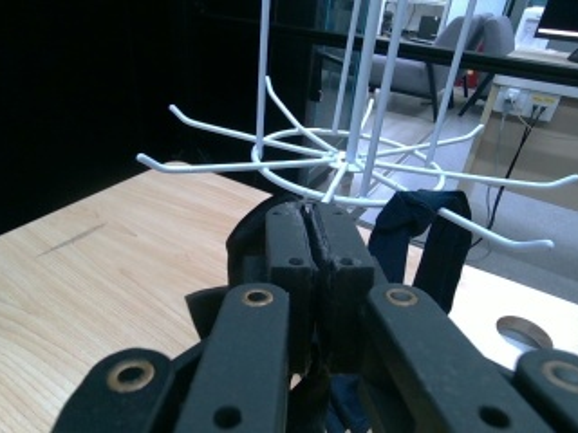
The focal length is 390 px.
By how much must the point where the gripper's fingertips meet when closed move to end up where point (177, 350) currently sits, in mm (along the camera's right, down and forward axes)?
(-101, 110, 224)

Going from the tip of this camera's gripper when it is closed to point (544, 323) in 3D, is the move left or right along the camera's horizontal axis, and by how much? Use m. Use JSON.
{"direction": "right", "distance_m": 0.254}

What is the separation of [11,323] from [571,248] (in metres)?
1.977

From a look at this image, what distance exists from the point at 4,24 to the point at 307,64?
0.885 m

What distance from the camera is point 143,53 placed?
1.193 metres

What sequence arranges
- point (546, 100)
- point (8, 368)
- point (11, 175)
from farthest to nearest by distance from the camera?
point (546, 100) > point (11, 175) > point (8, 368)

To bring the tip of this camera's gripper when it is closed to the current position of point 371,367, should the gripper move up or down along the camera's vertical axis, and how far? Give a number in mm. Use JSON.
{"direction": "down", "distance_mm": 22}

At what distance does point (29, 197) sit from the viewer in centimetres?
103.0

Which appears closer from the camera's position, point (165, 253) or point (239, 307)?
point (239, 307)

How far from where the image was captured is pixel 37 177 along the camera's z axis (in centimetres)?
102.3

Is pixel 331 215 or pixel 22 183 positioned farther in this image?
pixel 22 183

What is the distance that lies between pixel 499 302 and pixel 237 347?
0.443 m

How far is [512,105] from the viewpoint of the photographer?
4.101ft

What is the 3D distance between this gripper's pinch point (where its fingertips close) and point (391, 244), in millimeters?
67

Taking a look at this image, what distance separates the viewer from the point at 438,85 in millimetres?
3076

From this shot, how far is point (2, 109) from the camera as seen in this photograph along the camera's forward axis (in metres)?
0.899

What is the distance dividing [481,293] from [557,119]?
1058mm

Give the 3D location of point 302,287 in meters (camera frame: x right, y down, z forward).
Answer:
(0.003, 0.014, 0.080)

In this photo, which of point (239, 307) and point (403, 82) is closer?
point (239, 307)

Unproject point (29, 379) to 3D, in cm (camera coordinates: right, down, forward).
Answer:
(-20.5, 12.9, 30.1)

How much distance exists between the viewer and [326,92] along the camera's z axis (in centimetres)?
161.2

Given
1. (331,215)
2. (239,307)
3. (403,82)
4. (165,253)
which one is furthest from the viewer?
(403,82)

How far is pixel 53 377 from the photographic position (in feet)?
0.999

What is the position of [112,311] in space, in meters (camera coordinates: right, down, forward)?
(-0.168, 0.091, 0.368)

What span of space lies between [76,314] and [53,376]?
2.59 inches

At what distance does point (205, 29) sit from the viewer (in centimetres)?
130.6

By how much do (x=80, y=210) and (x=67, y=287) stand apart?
0.155 metres
